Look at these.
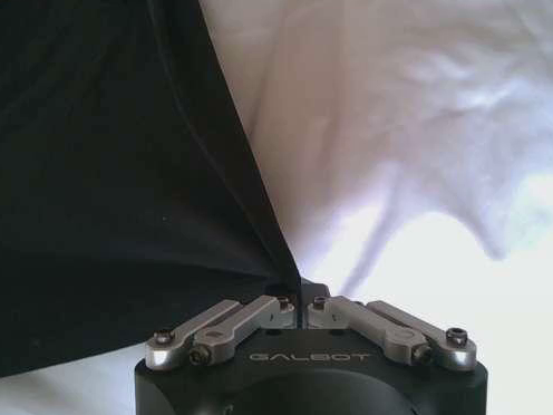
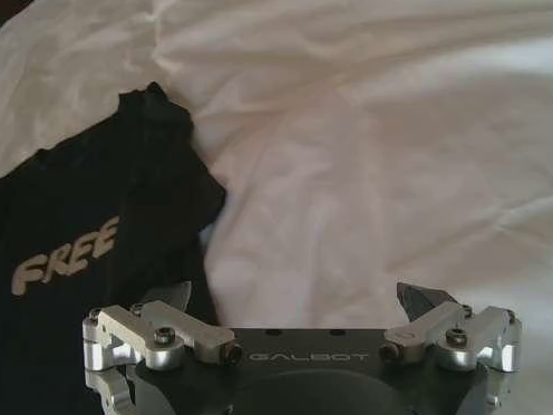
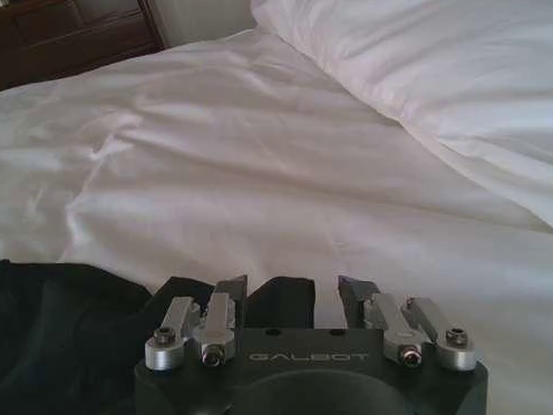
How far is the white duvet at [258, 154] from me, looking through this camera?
about 471 millimeters
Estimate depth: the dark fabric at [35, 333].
about 313 millimeters
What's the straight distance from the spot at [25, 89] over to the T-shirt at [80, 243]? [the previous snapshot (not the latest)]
about 571 millimeters
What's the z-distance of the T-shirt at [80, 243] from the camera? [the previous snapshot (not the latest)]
about 487 millimeters
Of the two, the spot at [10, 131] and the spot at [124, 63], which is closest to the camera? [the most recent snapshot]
the spot at [10, 131]
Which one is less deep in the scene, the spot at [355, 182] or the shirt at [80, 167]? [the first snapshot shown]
the spot at [355, 182]
